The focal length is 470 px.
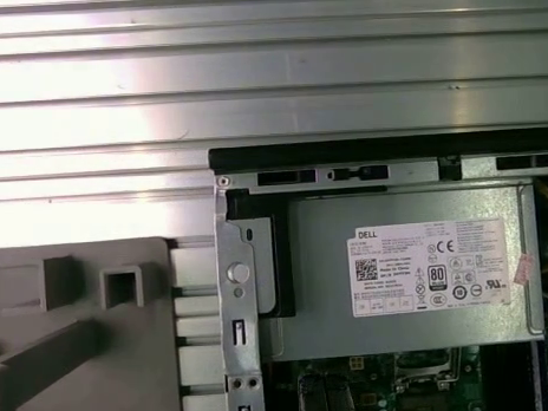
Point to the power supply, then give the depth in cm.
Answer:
(416, 268), 22.2 cm

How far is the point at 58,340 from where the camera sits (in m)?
0.323

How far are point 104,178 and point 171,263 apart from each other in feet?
0.292

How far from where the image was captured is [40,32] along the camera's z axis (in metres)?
0.397

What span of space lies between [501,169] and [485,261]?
45 mm

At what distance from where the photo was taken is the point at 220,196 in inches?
8.49

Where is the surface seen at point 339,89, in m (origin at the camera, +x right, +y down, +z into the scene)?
(0.055, -0.097, 0.387)

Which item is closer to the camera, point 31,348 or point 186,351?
point 31,348

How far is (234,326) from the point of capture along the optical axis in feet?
0.688

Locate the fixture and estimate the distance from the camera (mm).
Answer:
[51, 359], 308 mm

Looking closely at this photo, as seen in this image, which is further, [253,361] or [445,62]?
[445,62]

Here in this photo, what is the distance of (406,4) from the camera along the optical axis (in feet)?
1.277

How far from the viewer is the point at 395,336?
221 millimetres

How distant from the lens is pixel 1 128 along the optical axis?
1.291ft

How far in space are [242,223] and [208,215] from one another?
0.582 ft

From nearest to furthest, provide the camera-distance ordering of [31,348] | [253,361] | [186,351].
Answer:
[253,361], [31,348], [186,351]

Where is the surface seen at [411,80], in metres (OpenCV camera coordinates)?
(0.115, -0.104, 0.386)

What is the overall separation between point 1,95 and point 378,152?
0.334 meters

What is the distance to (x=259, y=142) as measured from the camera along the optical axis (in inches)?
15.23
